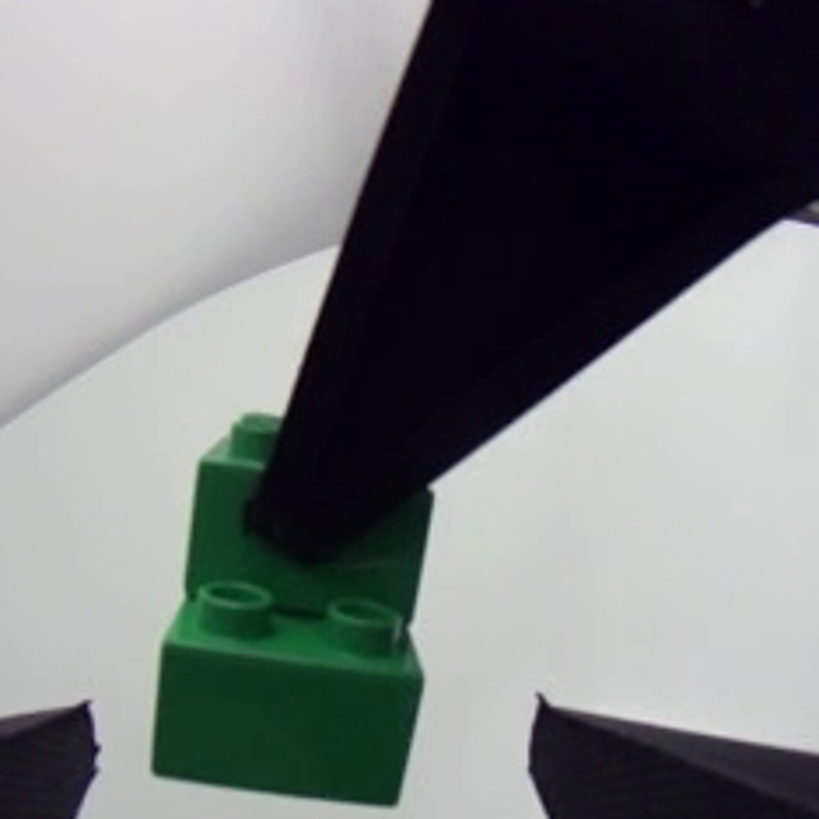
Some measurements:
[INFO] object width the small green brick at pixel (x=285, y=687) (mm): 31
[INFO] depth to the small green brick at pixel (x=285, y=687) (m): 0.10
